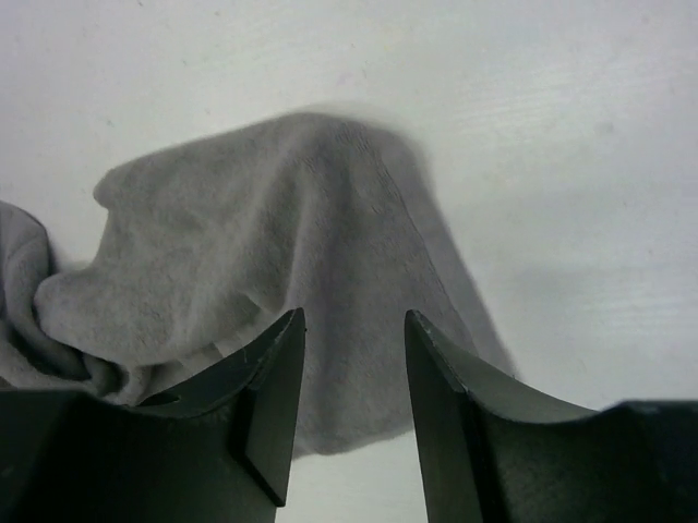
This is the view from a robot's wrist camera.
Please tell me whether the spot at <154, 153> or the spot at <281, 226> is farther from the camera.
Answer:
The spot at <154, 153>
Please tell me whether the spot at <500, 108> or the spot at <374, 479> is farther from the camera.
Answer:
The spot at <374, 479>
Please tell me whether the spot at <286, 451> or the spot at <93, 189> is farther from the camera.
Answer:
The spot at <93, 189>
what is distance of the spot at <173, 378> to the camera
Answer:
Approximately 13.3 in
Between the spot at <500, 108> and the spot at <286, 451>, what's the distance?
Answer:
Approximately 7.8 in
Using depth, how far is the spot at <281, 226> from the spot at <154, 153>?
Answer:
Approximately 5.0 in
